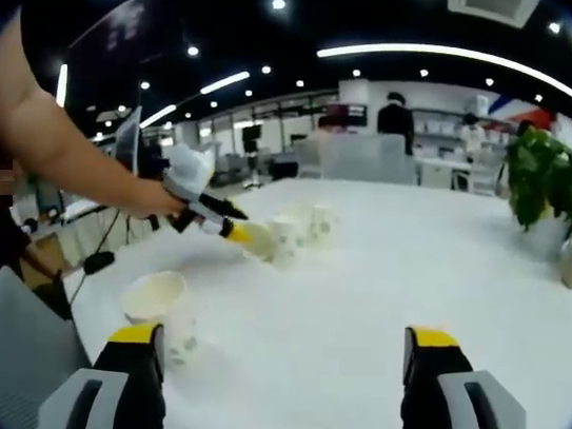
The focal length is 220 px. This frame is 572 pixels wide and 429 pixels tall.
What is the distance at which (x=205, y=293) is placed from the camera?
0.317 m

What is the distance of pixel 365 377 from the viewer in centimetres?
16.3

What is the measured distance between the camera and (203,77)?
3916 mm

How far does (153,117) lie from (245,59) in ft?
10.299

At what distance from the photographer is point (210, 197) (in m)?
0.394

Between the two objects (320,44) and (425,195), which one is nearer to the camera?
(425,195)

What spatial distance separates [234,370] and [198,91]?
5.758 metres

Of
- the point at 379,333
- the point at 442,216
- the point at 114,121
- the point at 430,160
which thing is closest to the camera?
the point at 379,333

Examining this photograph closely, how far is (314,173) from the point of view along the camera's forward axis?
2.504 metres

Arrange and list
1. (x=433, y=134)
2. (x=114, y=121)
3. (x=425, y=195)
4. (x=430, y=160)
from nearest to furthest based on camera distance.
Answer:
(x=425, y=195) < (x=430, y=160) < (x=433, y=134) < (x=114, y=121)

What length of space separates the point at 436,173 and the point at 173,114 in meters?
6.037

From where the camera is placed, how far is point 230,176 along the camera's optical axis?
5.645m

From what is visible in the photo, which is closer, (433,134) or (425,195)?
(425,195)

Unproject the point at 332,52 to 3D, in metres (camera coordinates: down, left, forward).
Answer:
(-2.732, -0.785, 2.950)

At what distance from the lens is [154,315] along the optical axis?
0.147 m

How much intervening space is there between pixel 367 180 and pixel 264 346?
3.419 feet

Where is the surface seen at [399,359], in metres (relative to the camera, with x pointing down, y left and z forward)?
(0.150, -0.121, 0.174)

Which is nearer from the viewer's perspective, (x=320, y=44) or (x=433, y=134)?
(x=320, y=44)

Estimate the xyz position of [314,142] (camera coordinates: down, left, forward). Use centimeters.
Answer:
(-80.1, -31.8, 238.8)

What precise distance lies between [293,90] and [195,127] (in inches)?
108.52

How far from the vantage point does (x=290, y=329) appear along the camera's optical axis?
24.2cm

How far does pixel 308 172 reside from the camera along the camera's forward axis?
2584 millimetres

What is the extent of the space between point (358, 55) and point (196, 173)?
4859mm
